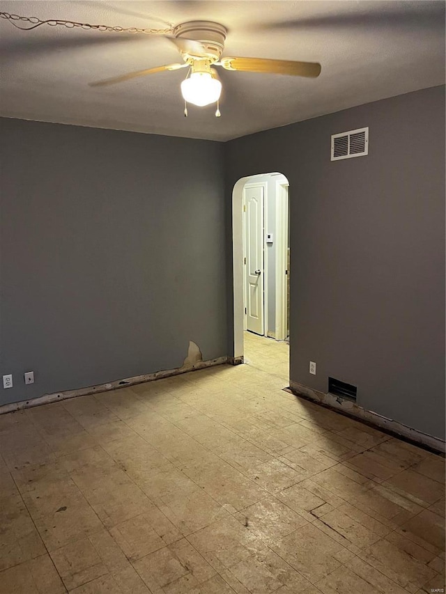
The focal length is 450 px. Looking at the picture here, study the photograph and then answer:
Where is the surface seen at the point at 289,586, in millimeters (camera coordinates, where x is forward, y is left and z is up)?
(2113, -309, -1348)

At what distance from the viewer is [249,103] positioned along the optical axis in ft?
11.2

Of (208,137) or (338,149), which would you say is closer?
(338,149)

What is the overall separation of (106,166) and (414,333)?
3.10 meters

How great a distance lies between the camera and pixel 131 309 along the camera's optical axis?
464 centimetres

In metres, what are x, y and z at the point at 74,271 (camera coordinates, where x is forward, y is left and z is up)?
(4.26, 1.39, 0.24)

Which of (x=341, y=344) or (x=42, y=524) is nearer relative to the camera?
(x=42, y=524)

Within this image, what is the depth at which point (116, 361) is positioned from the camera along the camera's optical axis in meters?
4.61

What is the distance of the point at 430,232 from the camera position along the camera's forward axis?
125 inches

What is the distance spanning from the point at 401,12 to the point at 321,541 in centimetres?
258

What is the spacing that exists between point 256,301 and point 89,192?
10.4ft

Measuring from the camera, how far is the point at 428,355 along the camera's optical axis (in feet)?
10.8

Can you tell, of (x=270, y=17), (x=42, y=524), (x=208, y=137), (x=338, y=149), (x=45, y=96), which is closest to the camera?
(x=270, y=17)

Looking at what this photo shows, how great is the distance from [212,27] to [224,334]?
3.69 m

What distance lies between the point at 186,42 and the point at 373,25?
2.85 feet

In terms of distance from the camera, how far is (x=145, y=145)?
454 cm

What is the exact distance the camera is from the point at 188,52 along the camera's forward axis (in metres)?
2.16

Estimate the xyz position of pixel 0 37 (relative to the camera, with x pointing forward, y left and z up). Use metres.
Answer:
(2.16, 1.06, 1.24)

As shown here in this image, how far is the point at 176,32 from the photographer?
212 centimetres

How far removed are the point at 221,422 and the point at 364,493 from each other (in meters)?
1.35

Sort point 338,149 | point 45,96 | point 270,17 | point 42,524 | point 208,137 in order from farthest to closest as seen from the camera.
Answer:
point 208,137 → point 338,149 → point 45,96 → point 42,524 → point 270,17

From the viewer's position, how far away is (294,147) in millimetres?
4191

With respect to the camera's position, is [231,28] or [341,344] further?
[341,344]
